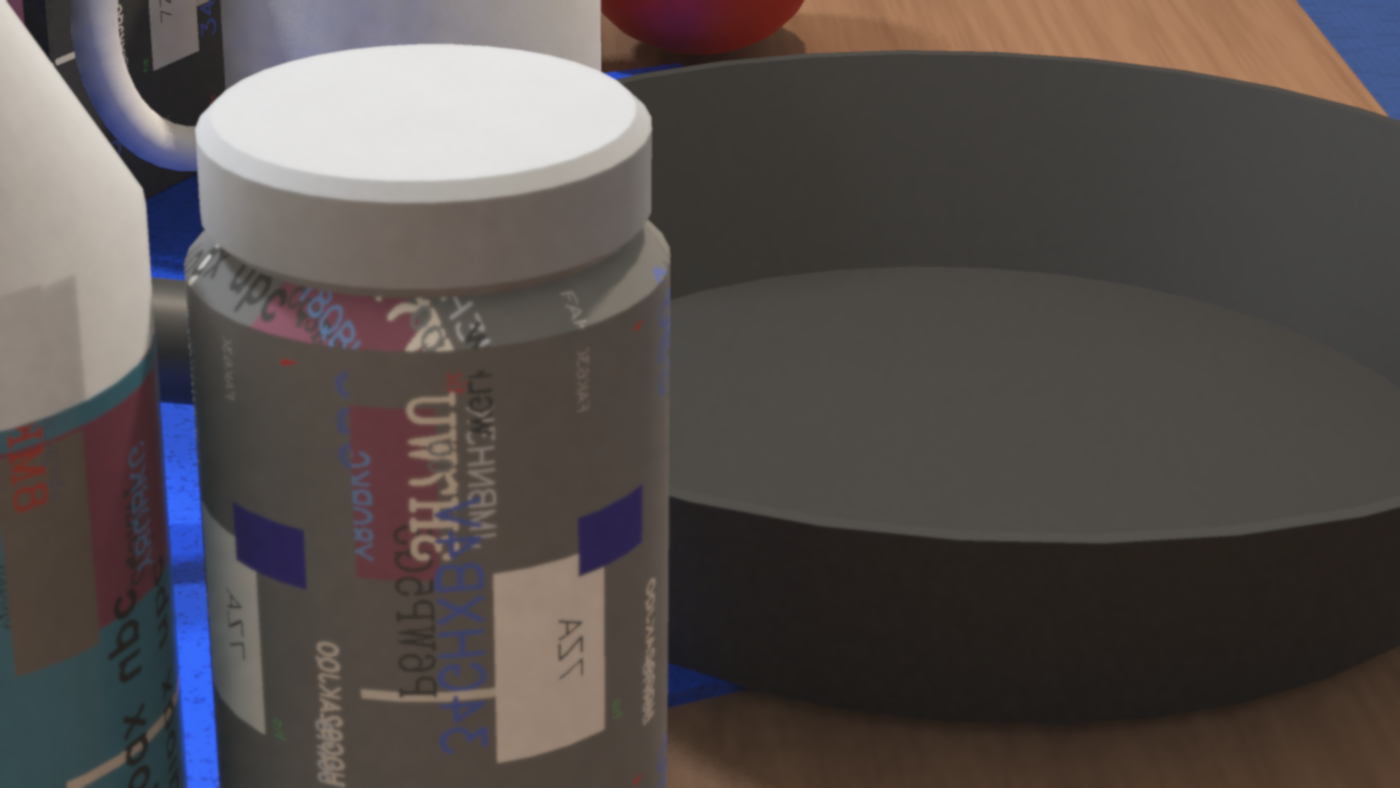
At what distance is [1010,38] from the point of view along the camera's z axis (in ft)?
2.685

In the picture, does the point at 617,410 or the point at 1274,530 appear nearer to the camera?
the point at 617,410

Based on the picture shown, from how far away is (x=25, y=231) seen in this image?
13.25 inches

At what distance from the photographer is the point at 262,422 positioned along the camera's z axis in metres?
0.360

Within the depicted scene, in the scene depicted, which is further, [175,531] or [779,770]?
[175,531]

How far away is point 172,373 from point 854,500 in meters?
0.126

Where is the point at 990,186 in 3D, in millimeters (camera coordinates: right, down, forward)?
(64, -46, 643)

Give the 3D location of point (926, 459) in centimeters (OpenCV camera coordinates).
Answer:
(4.3, 1.2, 55.2)

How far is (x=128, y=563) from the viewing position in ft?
1.186

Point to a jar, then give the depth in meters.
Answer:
[432, 424], 0.354 meters

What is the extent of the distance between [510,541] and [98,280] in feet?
0.196

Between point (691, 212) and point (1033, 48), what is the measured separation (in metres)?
0.211

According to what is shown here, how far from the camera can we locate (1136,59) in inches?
31.57

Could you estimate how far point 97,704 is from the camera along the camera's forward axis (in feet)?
1.188

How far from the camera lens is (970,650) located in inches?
17.92

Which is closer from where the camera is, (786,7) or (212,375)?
(212,375)

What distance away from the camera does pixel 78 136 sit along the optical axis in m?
0.349

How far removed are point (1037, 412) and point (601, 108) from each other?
220 millimetres
